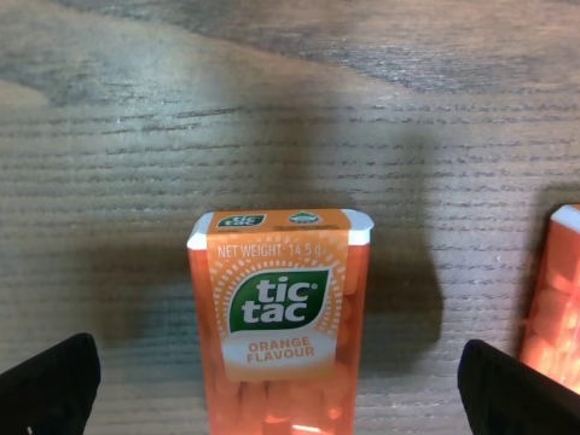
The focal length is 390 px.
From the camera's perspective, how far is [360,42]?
0.09 meters

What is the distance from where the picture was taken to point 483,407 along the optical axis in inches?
3.22

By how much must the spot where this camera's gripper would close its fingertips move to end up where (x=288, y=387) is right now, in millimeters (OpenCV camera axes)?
(4, 5, -3)

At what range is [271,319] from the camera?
0.283 feet

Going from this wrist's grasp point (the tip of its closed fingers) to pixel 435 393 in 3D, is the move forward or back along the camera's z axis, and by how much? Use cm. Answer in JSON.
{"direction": "forward", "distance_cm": 2.0}

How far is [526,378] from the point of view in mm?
75

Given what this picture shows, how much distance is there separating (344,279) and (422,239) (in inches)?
1.09

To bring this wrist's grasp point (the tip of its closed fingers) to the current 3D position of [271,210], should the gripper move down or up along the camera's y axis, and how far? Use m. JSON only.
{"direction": "up", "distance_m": 0.038}

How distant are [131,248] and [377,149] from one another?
6.4cm

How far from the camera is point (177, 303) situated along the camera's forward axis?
10.1cm

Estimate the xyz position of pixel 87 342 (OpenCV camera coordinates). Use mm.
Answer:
(-50, 31, 94)

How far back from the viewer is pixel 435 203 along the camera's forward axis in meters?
0.10

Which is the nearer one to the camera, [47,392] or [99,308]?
[47,392]

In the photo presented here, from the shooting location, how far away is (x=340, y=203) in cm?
9.6

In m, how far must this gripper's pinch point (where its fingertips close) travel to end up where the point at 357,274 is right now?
0.03

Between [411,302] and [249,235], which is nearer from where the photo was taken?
[249,235]

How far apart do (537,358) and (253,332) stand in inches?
3.07

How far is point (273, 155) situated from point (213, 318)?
0.04m

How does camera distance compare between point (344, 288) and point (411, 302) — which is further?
point (411, 302)

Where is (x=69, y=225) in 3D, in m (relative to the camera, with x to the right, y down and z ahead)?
(-0.054, 0.002, 0.092)

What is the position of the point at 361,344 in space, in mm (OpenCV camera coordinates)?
(20, 35, 109)

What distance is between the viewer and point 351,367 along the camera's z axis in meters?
0.09

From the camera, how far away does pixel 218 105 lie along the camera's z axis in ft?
0.28

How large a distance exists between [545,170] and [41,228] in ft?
0.40
